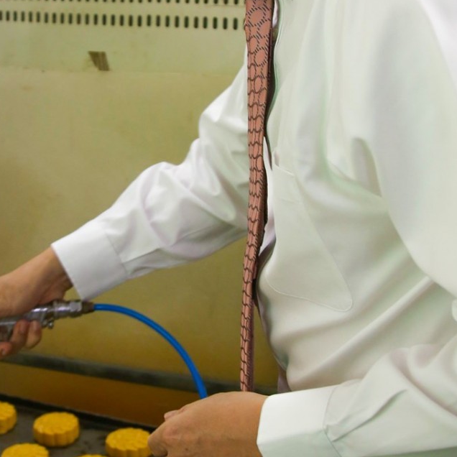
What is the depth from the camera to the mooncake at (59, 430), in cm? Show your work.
Opposite edges: (32, 430), (80, 430)
Actual size across the line of sight ≈ 8.1 cm
Size in pixels = 80 - 32 = 48 px
Focal length ≈ 860 px
Depth = focal length × actual size / size in pixels = 860 × 8.1 / 48 = 145.1 cm
